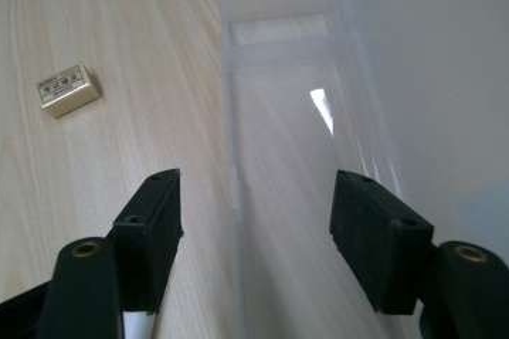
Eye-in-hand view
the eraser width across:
3.2 centimetres
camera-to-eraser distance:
18.5 centimetres
